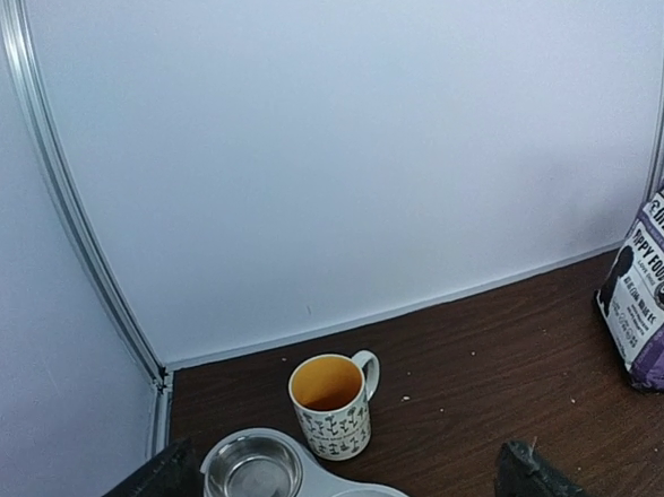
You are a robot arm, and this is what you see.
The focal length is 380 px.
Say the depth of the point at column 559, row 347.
53.7 cm
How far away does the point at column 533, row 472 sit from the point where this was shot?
6.8 cm
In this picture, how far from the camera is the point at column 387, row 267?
65.4 cm
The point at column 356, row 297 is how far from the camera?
66.9 cm
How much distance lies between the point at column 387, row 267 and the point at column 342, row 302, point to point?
10.1 cm
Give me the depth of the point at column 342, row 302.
66.7 cm
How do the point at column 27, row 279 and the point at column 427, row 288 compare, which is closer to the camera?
the point at column 27, row 279
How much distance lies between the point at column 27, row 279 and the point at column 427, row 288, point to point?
63.9 cm
